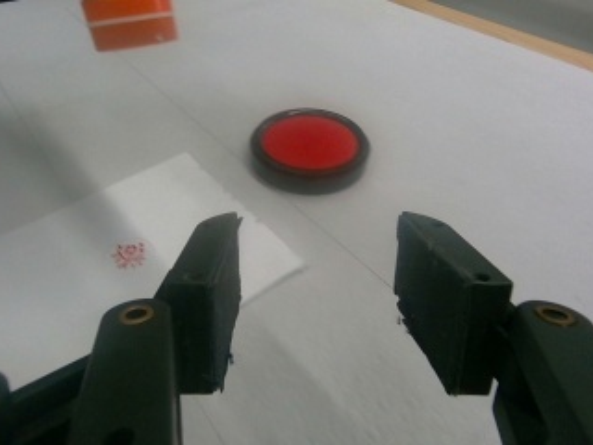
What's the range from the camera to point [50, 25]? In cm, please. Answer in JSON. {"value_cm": 36.9}
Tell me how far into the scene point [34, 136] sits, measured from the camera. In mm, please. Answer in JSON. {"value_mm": 247}
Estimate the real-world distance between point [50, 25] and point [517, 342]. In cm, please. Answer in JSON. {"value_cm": 45.4}
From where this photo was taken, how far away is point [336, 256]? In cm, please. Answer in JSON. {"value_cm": 18.8}
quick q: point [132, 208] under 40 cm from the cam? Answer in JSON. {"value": true}
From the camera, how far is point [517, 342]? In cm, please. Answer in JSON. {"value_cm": 6.8}
